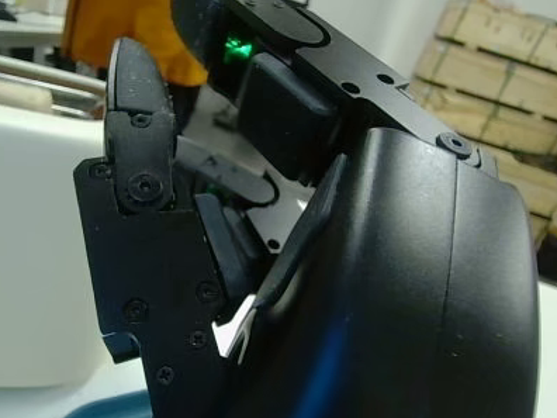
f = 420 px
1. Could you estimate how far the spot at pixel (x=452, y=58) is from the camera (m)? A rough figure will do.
3.1 m
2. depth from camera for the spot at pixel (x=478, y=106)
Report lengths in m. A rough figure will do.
3.2 m
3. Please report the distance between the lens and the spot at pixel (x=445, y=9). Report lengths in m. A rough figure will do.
3.4 m
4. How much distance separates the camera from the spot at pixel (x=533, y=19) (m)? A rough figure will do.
3.1 m
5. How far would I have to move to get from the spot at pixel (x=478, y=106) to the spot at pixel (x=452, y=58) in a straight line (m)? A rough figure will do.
0.4 m
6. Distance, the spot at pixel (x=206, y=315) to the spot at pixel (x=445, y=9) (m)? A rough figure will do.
3.9 m
